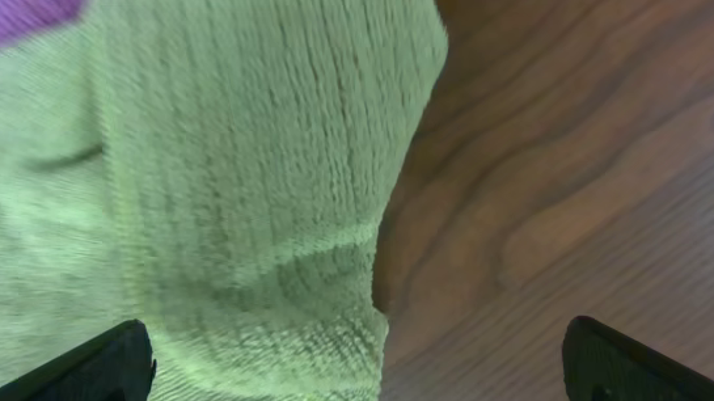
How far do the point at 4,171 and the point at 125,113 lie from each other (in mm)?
47

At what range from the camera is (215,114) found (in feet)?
0.431

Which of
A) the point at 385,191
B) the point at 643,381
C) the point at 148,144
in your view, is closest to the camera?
the point at 643,381

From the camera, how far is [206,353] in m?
0.123

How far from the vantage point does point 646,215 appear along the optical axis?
0.538ft

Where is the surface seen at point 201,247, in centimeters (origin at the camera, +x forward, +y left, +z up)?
(12.8, 4.7, -1.4)

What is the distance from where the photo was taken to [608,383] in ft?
0.261

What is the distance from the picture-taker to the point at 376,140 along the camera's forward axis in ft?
0.475

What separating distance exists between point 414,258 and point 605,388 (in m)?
0.091

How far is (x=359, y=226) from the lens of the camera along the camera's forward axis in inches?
5.76

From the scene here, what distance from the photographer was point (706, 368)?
0.527 feet

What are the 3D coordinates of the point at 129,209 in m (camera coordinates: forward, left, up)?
(0.125, 0.068, -0.003)

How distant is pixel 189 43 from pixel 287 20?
0.104ft

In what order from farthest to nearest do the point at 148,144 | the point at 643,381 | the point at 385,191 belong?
the point at 385,191
the point at 148,144
the point at 643,381

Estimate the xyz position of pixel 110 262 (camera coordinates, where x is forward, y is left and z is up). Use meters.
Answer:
(0.137, 0.081, -0.020)

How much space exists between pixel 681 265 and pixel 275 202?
0.154 meters

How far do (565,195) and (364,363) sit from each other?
0.101 meters

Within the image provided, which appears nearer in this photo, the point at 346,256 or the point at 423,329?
the point at 346,256

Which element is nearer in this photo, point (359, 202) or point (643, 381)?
point (643, 381)

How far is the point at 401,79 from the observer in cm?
14.7

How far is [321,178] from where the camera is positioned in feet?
0.456

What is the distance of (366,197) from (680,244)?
0.403ft
